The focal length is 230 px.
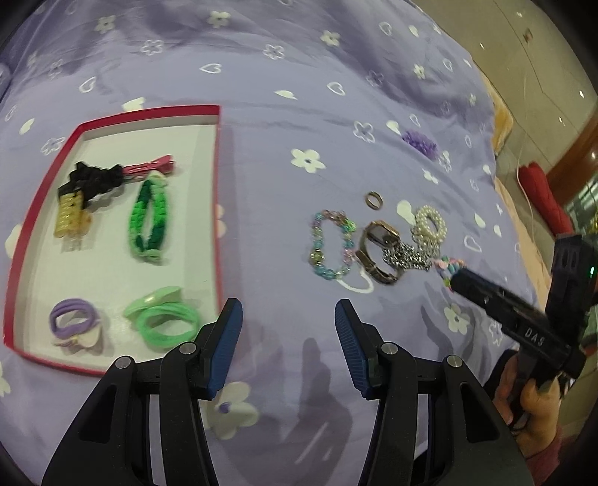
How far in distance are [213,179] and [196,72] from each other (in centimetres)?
24.9

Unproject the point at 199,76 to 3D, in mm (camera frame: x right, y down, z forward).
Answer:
(-144, -275, 279)

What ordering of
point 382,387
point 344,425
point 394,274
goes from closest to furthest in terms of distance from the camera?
point 382,387 → point 344,425 → point 394,274

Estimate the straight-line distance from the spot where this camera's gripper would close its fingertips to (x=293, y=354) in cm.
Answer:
4.4

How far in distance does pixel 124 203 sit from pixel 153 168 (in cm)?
4.5

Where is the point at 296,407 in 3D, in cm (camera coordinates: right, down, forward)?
(0.5, 10.0, 11.8)

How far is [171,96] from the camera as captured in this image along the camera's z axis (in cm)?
26.0

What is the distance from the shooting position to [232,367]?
0.136 metres

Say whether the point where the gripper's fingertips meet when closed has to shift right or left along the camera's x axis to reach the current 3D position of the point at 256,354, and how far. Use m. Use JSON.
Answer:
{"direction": "left", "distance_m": 0.022}

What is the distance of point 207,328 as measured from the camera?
89mm

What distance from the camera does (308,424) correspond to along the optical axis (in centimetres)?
11.4

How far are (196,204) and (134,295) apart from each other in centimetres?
9.7

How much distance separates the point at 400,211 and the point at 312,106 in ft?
0.693

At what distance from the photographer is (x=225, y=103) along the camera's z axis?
275 millimetres

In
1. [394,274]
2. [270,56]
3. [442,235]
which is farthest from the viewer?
[270,56]

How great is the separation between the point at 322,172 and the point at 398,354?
0.744 ft

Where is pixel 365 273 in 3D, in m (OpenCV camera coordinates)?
(0.071, 0.026, 0.204)

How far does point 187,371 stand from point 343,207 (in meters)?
0.218

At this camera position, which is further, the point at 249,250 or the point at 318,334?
the point at 249,250

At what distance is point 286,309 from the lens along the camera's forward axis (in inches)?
6.62

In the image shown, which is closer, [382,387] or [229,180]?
[382,387]

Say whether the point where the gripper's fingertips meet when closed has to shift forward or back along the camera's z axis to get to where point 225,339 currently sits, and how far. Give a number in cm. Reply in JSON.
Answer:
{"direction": "back", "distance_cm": 4.3}

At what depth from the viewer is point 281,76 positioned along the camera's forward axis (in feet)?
1.086

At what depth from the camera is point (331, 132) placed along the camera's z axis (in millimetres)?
303

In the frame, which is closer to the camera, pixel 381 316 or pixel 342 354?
pixel 342 354

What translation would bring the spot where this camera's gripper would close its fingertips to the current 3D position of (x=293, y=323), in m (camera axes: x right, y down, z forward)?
(0.004, 0.022, 0.033)

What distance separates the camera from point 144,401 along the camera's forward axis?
5.7cm
